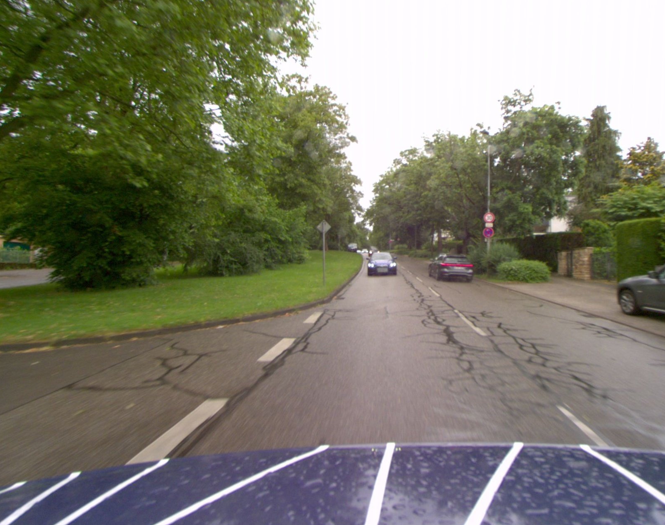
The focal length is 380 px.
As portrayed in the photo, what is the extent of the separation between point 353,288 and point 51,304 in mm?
10199

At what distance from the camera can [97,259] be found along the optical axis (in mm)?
16788

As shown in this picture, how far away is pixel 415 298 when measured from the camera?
40.8 ft

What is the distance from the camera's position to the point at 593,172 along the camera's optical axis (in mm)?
34659

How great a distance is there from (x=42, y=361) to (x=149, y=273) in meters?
9.80

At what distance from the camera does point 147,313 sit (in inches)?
414

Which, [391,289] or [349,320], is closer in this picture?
[349,320]

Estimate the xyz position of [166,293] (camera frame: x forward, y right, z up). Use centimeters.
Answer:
(1499, -583, -110)

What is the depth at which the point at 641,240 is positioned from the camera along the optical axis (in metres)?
11.9

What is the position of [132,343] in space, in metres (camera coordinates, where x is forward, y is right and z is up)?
(7.84, -3.63, -1.51)

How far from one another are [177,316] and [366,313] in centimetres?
462

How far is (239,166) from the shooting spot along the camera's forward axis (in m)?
14.3

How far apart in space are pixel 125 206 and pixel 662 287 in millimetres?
17314

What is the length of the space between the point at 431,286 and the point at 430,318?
25.1 feet

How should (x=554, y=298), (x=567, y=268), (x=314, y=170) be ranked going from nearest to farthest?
(x=554, y=298) → (x=567, y=268) → (x=314, y=170)

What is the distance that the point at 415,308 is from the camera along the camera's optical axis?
34.3 feet

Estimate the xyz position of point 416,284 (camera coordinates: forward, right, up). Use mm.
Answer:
(17296, 4053, -1029)

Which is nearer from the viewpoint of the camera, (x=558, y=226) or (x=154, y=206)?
(x=154, y=206)

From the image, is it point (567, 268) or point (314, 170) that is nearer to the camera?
point (567, 268)

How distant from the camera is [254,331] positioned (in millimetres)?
8509

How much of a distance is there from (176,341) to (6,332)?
3.71 m

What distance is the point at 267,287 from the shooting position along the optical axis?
1574 cm

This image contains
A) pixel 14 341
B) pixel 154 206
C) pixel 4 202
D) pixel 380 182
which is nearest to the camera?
pixel 14 341
